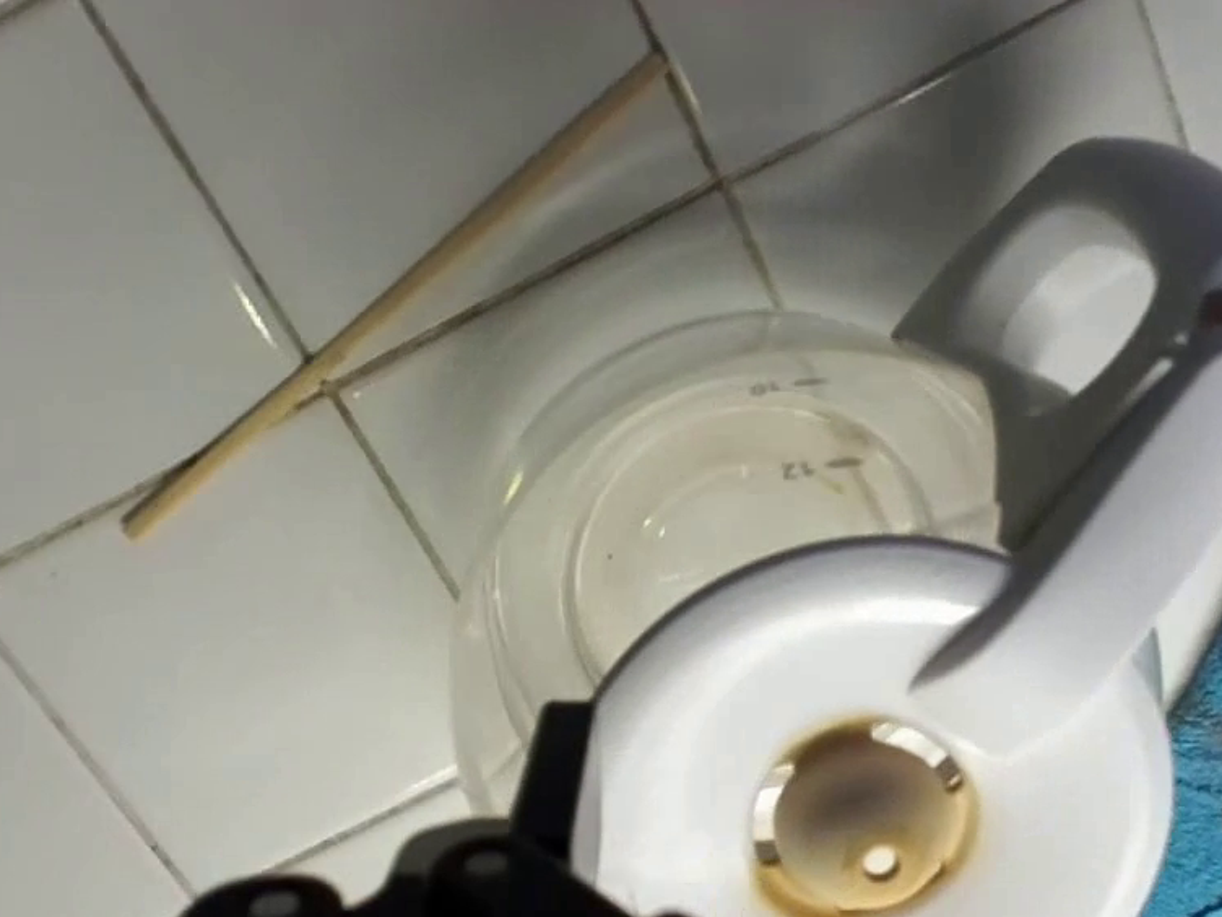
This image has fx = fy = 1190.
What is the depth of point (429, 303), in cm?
29.5
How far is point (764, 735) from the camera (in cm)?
18.9
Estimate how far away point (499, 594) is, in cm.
32.0
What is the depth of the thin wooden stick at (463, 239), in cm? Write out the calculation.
Real size ≈ 17.8 cm
Edge pixels: (129, 535), (665, 61)
Size in the image = √((665 − 129)² + (535 − 61)²) = 716 px
Distance from the camera = focal length × real size / size in the image = 1190 × 17.8 / 716 = 29.6 cm
